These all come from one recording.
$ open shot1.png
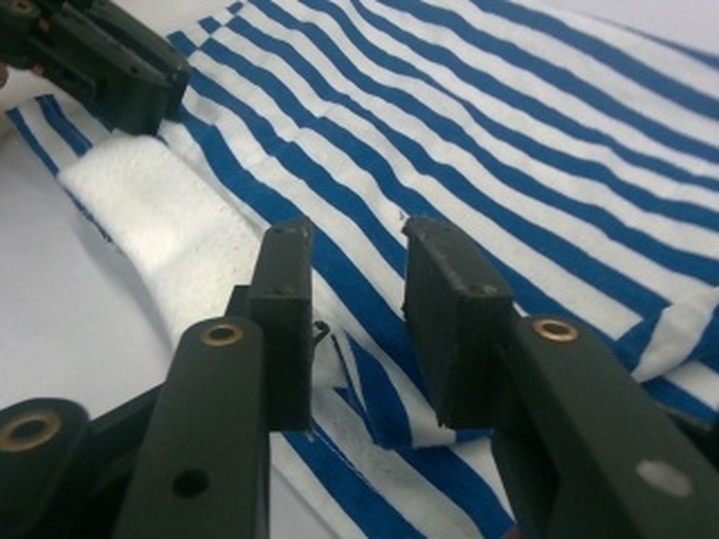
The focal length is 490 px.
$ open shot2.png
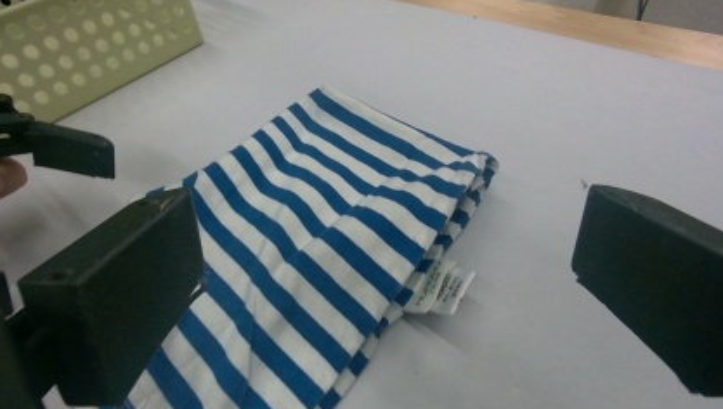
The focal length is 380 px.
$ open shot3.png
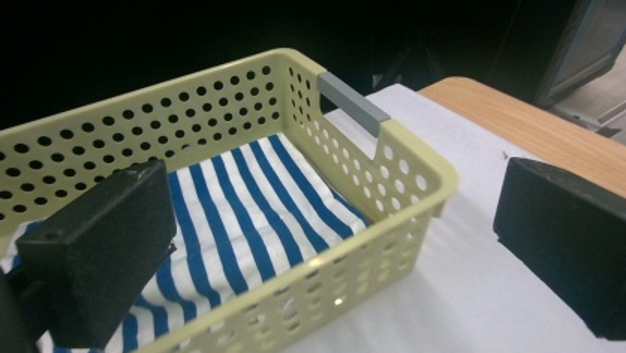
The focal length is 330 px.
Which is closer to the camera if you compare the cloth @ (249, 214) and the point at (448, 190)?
the point at (448, 190)
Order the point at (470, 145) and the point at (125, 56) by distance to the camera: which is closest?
the point at (470, 145)
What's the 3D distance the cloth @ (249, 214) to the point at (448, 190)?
about 13.7 cm
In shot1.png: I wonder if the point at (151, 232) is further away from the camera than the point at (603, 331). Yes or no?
yes
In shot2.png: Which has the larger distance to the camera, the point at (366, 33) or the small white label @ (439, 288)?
the point at (366, 33)
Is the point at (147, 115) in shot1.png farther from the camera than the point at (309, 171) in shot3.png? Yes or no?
no
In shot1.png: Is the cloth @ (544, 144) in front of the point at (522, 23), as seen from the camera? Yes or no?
yes
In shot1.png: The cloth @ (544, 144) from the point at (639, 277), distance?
about 6.1 cm
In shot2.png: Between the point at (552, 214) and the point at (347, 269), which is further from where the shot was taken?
the point at (552, 214)
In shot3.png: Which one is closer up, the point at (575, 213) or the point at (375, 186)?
the point at (575, 213)
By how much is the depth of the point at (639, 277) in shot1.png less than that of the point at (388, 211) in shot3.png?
7.4 cm
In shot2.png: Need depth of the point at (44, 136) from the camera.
about 19.6 cm
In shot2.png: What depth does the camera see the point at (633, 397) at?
about 14.8 cm
